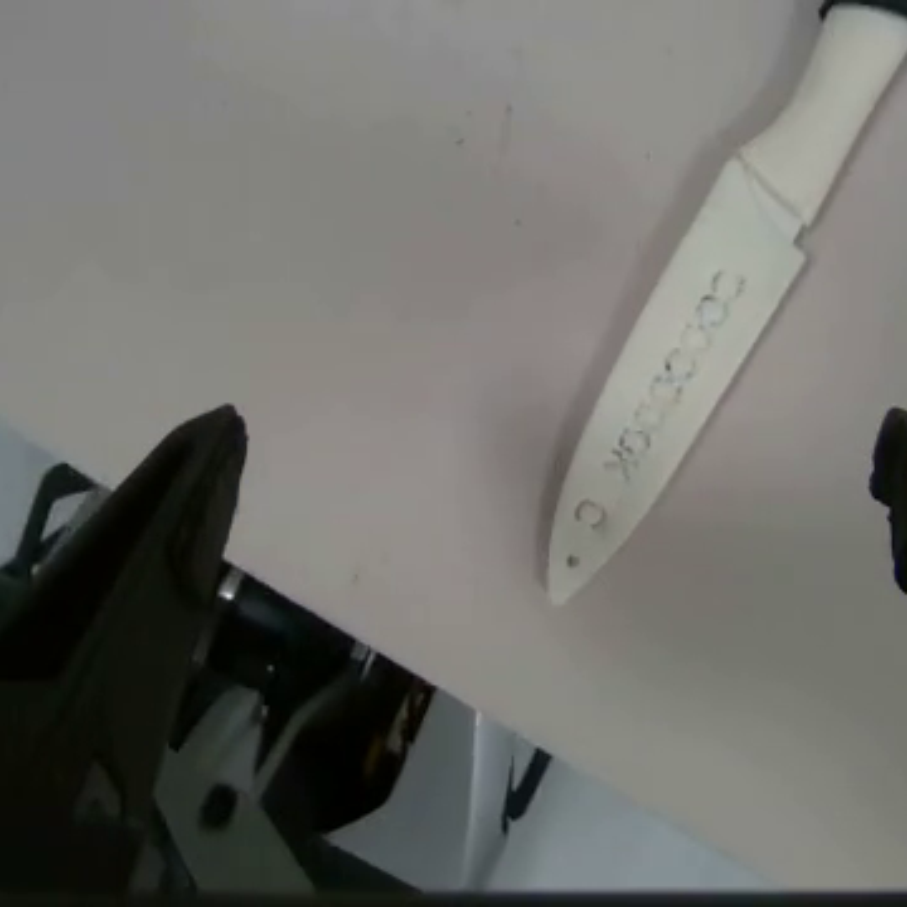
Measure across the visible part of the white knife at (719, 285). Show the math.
Actual size ≈ 2.5 cm
Edge pixels: (673, 259), (769, 314)
Apparent size = √((769 − 673)² + (314 − 259)²) = 111 px
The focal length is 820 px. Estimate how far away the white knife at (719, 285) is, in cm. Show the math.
Depth = focal length × actual size ÷ apparent size = 820 × 2.5 ÷ 111 = 18.5 cm
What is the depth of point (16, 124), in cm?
19.6
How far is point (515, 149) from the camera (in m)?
0.19
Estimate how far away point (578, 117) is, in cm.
18.5
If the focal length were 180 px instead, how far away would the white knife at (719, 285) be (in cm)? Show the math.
Depth = focal length × actual size ÷ apparent size = 180 × 2.5 ÷ 111 = 4.1 cm
